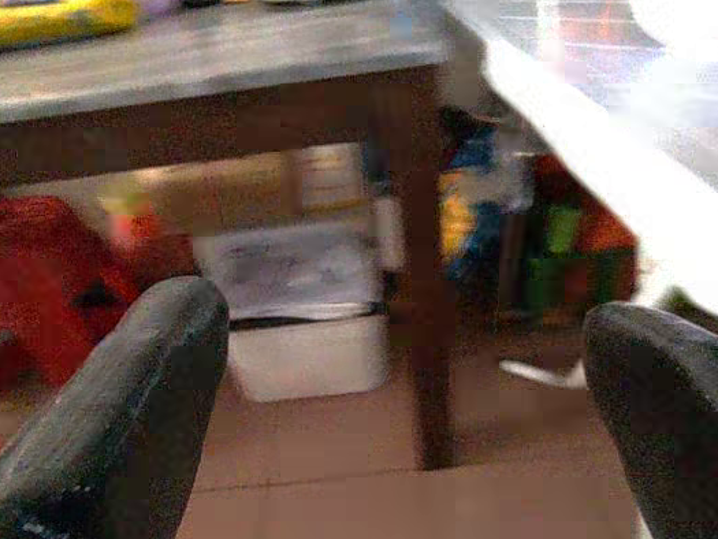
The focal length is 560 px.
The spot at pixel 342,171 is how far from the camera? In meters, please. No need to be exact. 1.12m
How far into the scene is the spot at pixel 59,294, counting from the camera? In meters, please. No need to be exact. 0.88m
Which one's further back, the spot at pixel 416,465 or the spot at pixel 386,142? the spot at pixel 416,465
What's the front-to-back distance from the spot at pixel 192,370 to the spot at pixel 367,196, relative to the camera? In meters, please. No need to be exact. 1.08m
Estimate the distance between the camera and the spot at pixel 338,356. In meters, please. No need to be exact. 1.03m
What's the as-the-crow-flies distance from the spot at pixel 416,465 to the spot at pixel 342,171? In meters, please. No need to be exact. 0.58m
